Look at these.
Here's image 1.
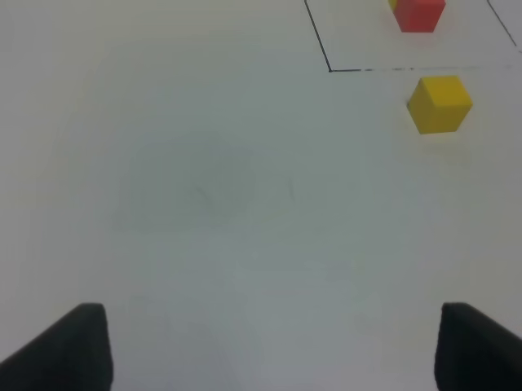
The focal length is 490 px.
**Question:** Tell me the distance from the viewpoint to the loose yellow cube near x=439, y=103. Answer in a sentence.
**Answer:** The distance from the camera to the loose yellow cube near x=439, y=103 is 46.1 centimetres.

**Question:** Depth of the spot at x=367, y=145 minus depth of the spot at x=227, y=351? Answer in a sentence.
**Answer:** From the viewpoint, the spot at x=367, y=145 is farther than the spot at x=227, y=351 by approximately 12.2 centimetres.

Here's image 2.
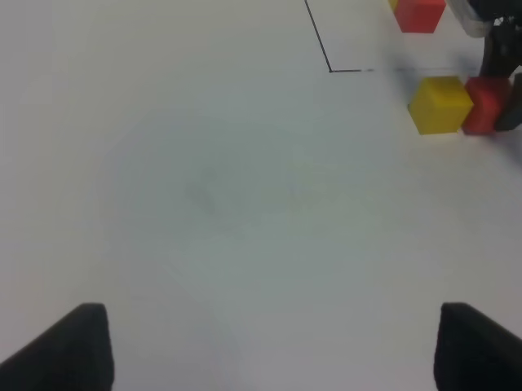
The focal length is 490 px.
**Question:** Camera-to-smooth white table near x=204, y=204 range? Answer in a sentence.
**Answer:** Looking through the camera, the smooth white table near x=204, y=204 is about 42.2 centimetres away.

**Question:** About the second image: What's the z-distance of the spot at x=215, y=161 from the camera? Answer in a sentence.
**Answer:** The spot at x=215, y=161 lies at roughly 44.9 centimetres from the camera.

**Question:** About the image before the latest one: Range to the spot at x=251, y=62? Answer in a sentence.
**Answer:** By my estimate, the spot at x=251, y=62 is 52.9 centimetres from the camera.

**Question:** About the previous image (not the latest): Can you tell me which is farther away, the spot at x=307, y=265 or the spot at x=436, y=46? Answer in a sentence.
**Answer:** Of the spot at x=307, y=265 and the spot at x=436, y=46, the one with the larger depth is the spot at x=436, y=46.

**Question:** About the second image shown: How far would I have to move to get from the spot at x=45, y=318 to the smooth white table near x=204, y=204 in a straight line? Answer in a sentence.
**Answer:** Between the spot at x=45, y=318 and the smooth white table near x=204, y=204, the distance is 14.6 centimetres.

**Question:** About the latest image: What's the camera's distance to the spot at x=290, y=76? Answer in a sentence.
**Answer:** The depth of the spot at x=290, y=76 is 52.3 centimetres.

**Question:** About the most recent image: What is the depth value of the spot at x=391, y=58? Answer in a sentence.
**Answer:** Looking through the camera, the spot at x=391, y=58 is about 55.2 centimetres away.

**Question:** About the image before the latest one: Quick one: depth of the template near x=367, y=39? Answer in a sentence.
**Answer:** Looking through the camera, the template near x=367, y=39 is about 56.7 centimetres away.

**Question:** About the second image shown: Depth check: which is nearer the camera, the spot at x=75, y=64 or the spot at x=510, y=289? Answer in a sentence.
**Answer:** Comparing how far the spot at x=75, y=64 and the spot at x=510, y=289 are from the camera, the nearer is the spot at x=510, y=289.

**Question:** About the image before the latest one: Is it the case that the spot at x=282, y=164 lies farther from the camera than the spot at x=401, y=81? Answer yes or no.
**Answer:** no

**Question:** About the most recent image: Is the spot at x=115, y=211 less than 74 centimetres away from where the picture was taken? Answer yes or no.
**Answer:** yes

